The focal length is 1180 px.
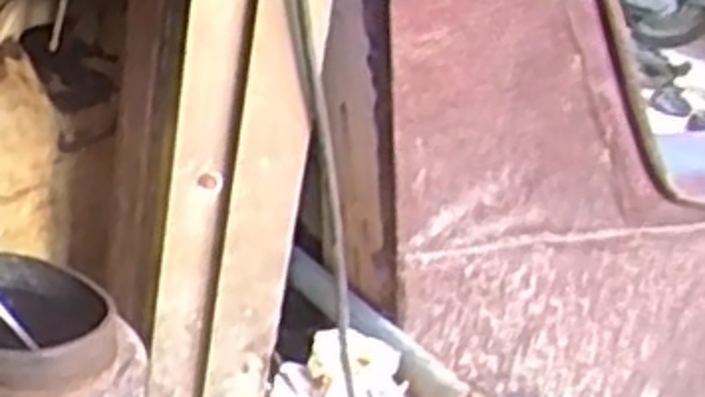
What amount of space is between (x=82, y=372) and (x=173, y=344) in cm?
12.2

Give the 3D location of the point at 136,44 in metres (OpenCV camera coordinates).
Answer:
(-0.126, -0.090, 0.676)

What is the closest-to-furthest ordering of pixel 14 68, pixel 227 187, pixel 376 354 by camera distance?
pixel 227 187
pixel 14 68
pixel 376 354

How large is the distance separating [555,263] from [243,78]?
50.0 cm

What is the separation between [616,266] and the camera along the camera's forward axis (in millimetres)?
1083

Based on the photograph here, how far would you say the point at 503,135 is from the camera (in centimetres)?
97.7

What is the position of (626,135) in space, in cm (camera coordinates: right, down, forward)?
(22.8, -5.3, 102.5)

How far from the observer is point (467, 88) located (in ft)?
3.099

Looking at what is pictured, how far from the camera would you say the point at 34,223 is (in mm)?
755

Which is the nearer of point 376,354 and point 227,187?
point 227,187

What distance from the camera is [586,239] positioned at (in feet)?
3.454

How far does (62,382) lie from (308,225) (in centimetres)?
78.7

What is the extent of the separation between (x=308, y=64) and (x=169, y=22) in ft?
0.261

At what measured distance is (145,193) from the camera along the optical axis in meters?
0.697

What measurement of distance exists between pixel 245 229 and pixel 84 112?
0.162m

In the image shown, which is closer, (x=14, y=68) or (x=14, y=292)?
(x=14, y=292)

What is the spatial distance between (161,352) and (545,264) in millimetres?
443

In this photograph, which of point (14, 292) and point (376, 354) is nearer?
point (14, 292)

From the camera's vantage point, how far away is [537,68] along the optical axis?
37.67 inches

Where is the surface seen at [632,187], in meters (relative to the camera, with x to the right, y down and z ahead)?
(0.239, -0.010, 1.053)

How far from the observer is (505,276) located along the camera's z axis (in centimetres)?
103.7

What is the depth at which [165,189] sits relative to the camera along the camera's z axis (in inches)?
26.74

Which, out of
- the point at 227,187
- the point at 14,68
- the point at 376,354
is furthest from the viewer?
the point at 376,354
